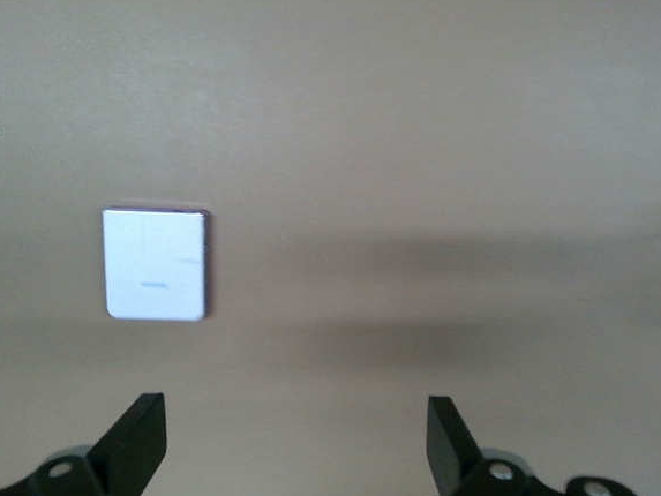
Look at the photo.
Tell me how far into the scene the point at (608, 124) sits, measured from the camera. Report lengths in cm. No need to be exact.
34 centimetres.
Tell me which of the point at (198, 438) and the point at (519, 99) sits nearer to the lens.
The point at (519, 99).
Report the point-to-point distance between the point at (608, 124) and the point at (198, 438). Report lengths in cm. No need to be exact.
42 centimetres.
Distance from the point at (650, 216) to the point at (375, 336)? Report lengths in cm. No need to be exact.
24 centimetres.
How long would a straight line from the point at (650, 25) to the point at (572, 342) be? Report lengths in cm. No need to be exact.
25 centimetres.
